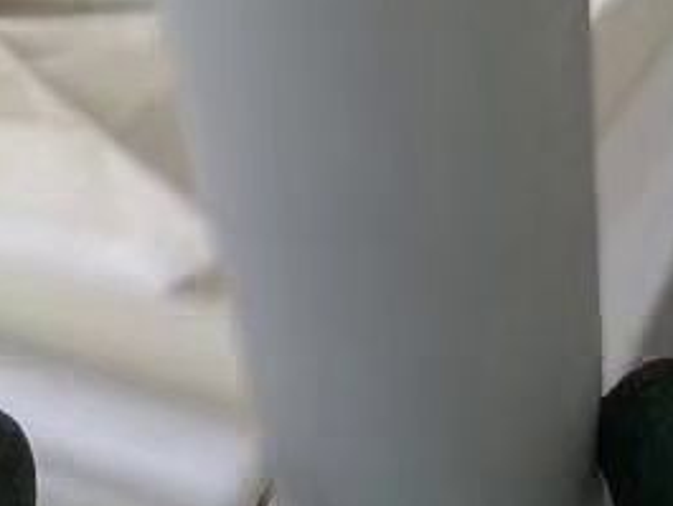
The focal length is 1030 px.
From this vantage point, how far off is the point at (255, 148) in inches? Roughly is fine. Close to 3 in.
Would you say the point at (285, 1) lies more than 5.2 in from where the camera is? no
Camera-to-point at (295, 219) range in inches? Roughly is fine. Maybe 3 in.
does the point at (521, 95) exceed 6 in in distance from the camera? no
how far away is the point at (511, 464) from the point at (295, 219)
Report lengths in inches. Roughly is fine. Roughly 1 in in a straight line.
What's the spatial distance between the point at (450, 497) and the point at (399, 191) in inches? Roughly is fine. My estimate is 1 in.
